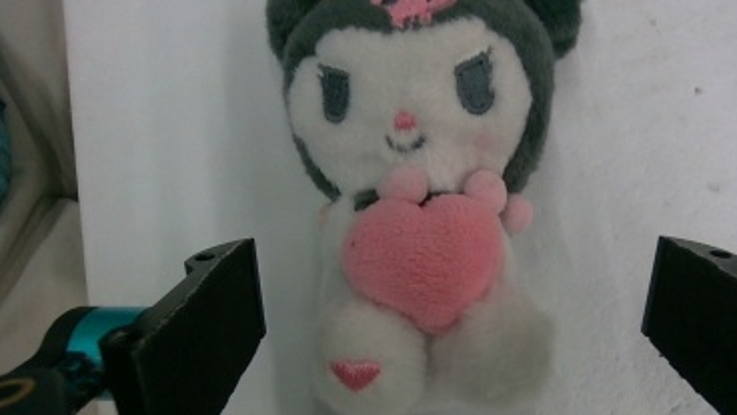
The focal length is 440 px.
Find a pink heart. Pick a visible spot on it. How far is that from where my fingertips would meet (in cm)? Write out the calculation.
Where the fingertips would meet: pixel (440, 265), depth ≈ 11.2 cm
Pink heart: pixel (423, 259), depth ≈ 7.5 cm
Forward = object depth − fingertip depth = 7.5 − 11.2 = -3.7 cm
Right of the fingertips ≈ -0.6 cm
Down from the fingertips ≈ -0.3 cm
Straight-line distance = √(forward² + right² + down²) = √((-3.7)² + (-0.6)² + (-0.3)²) = 3.8 cm
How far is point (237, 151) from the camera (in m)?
0.14
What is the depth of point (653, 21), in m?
0.14
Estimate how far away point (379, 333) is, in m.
0.07
